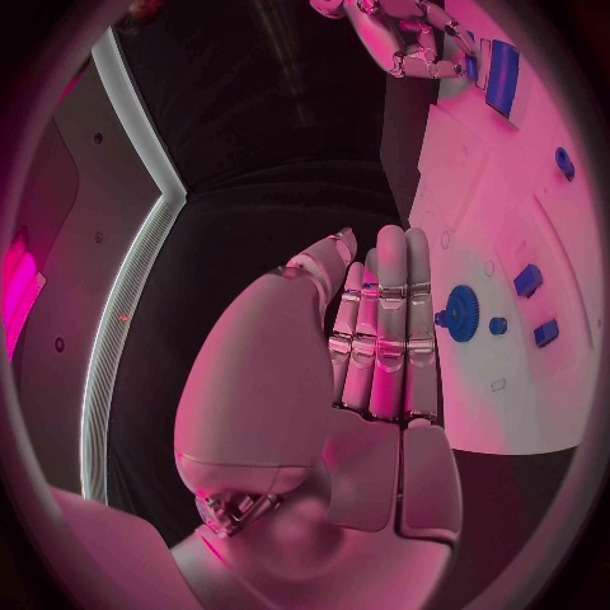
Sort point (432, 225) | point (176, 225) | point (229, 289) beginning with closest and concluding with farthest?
1. point (432, 225)
2. point (229, 289)
3. point (176, 225)

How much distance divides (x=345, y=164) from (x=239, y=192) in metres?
0.698

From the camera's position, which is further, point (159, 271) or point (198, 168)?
point (198, 168)

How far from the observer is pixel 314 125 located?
0.843 meters

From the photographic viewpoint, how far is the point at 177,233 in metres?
1.083

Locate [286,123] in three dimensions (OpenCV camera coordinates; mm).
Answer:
(-133, -926, 871)

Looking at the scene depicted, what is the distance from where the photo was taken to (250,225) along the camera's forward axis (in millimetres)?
848

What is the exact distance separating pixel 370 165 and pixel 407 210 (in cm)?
66.1

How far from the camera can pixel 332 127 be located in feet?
2.721

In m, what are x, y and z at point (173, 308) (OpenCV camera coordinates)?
(-0.723, 0.012, 0.772)

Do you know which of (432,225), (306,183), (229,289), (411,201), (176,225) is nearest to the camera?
(432,225)

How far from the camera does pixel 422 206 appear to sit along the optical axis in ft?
0.947

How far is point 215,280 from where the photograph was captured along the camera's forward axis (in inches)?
29.93

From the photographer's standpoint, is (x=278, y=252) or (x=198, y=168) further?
(x=198, y=168)

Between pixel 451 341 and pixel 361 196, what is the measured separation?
0.723 metres

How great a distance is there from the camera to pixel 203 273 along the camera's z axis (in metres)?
0.801

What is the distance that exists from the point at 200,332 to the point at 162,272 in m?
0.661

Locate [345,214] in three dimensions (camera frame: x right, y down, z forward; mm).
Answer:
(171, -332, 736)

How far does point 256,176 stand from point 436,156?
1.170m

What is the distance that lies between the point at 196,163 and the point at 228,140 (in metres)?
0.445

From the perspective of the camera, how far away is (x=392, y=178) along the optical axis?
1.588ft

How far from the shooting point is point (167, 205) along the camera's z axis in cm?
116.8

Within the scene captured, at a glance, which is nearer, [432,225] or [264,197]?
[432,225]
